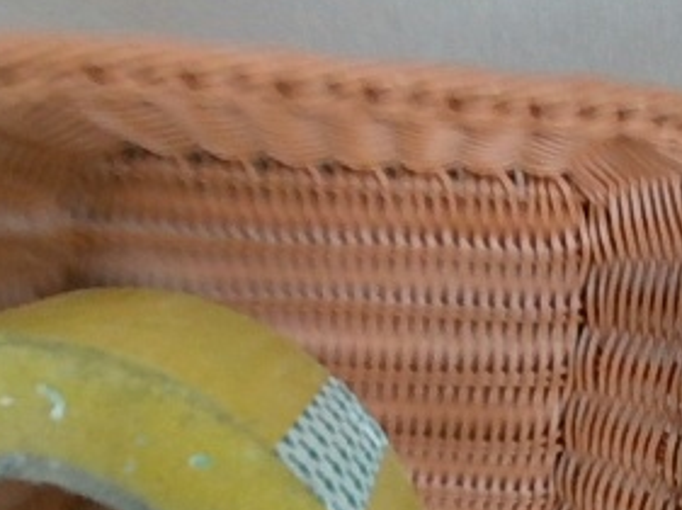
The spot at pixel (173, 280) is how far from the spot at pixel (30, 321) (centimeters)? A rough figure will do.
18 cm
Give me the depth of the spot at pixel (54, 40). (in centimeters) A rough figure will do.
25 cm
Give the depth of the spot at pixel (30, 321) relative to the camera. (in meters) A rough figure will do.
0.13 m
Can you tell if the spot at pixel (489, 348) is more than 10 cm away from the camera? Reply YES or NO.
YES
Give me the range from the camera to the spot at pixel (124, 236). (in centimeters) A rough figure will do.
31 cm
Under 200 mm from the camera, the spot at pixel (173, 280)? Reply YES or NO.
NO
